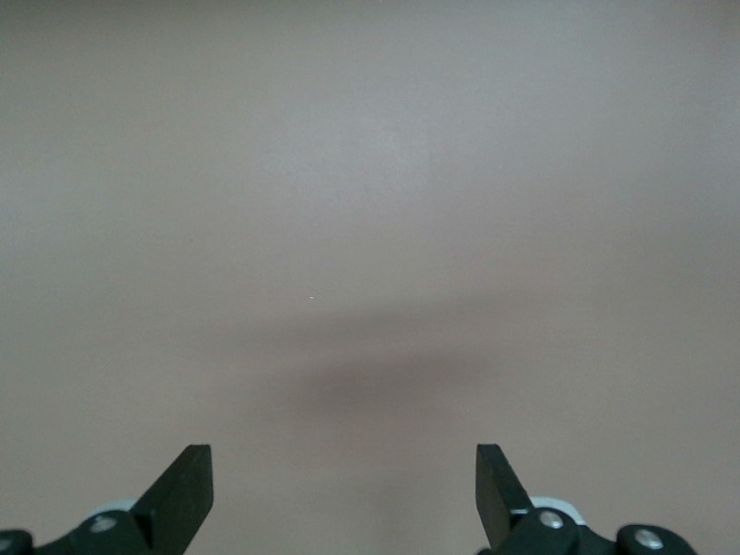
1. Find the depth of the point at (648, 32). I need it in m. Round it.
approx. 0.53 meters
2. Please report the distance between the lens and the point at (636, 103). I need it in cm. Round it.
approx. 54 centimeters
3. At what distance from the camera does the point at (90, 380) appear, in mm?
approx. 606 millimeters
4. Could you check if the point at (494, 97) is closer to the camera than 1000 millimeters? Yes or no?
yes
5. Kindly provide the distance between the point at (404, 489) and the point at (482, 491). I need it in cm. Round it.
approx. 54 centimeters
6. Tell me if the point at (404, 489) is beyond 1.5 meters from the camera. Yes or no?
no
